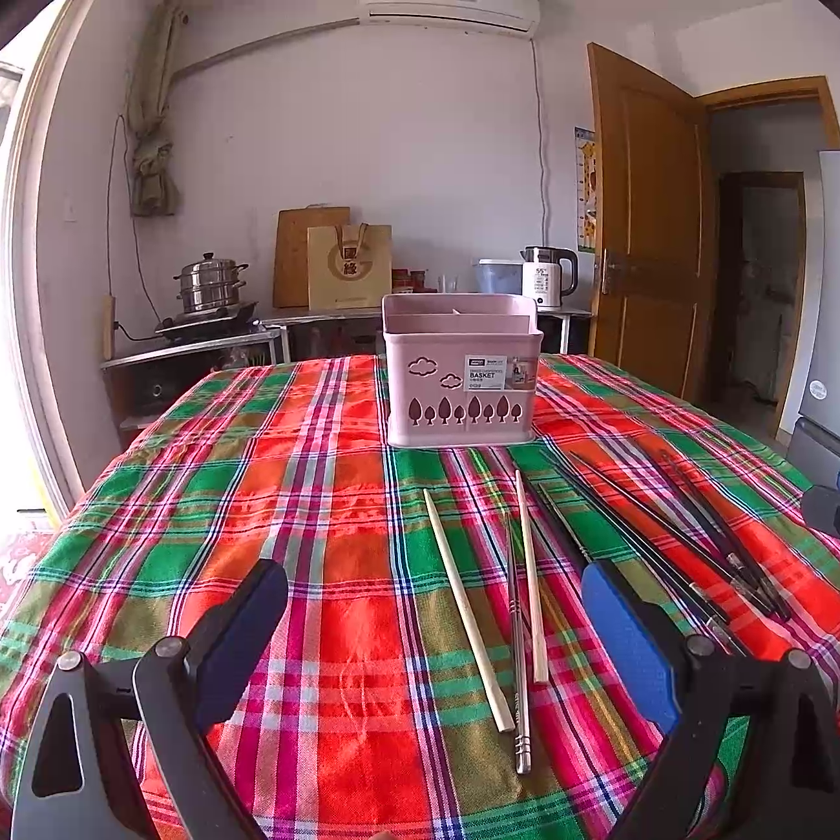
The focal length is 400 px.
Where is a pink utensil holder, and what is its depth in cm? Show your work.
Position in the image: (460, 354)
Edges: (388, 370), (537, 370)
Apparent size = 537 − 388 = 149 px
Real size ≈ 13.8 cm
Depth = focal length × real size ÷ apparent size = 400 × 13.8 ÷ 149 = 37.0 cm
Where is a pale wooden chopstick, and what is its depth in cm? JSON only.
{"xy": [496, 698], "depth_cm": 15.0}
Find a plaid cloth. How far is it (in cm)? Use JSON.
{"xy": [360, 727], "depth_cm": 13.8}
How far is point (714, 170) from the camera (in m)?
1.211
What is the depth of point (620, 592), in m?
0.085
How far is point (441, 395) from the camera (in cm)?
36.4
